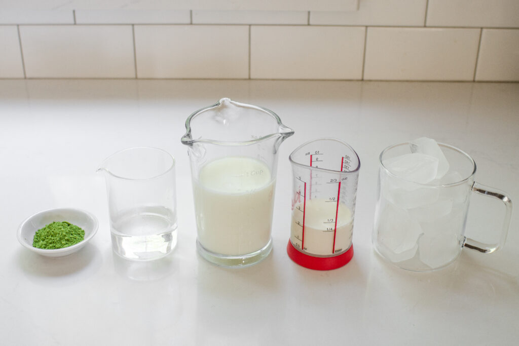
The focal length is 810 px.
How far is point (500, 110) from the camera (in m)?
1.04
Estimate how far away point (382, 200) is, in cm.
70.5
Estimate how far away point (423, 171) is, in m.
0.68
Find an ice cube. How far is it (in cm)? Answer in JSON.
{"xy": [397, 233], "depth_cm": 69.9}
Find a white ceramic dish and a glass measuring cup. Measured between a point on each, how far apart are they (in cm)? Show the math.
White ceramic dish: pixel (57, 216), depth ~ 74.1 cm
Glass measuring cup: pixel (234, 179), depth ~ 67.5 cm
Gap across the image ~ 16.8 cm
Depth gap = 74.1 - 67.5 = 6.6 cm
Distance = sqrt(gap across the image**2 + depth gap**2) = sqrt(16.8**2 + 6.6**2) = 18.0 cm
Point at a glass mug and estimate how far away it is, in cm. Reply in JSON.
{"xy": [429, 213], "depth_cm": 67.8}
